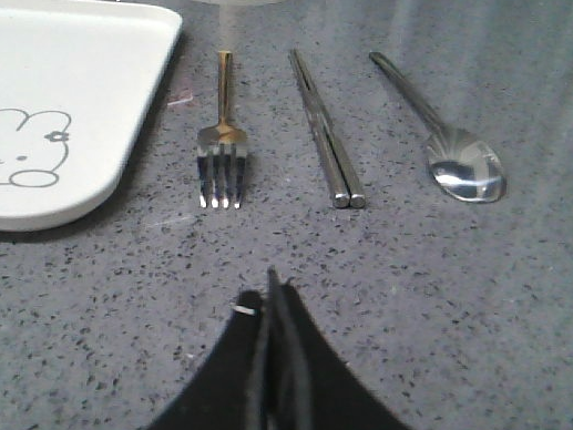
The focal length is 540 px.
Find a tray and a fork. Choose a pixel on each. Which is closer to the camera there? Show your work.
Tray: pixel (33, 88), depth: about 31.8 cm
Fork: pixel (221, 143), depth: about 25.6 cm
Comparison: 25.6 < 31.8
Answer: fork
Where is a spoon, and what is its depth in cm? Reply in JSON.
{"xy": [464, 165], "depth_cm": 26.6}
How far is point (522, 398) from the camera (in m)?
0.166
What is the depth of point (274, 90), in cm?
34.0
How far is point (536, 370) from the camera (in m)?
0.175
